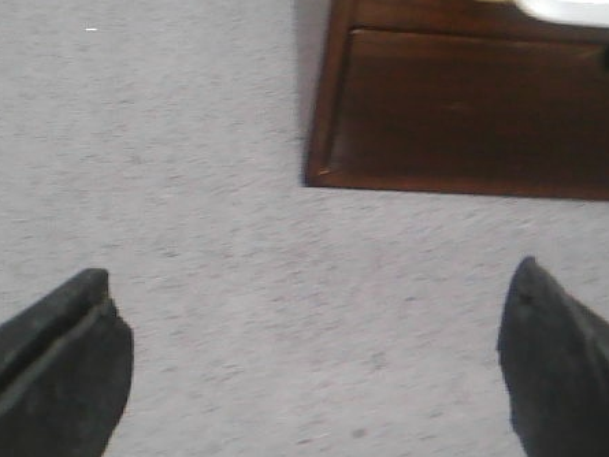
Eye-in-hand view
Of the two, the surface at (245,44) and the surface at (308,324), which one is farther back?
the surface at (245,44)

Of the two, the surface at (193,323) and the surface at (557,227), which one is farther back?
the surface at (557,227)

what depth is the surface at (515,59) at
about 36 cm

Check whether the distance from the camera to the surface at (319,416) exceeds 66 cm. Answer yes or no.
no

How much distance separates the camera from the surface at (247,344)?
about 35 cm

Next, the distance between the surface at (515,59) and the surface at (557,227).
about 12 cm

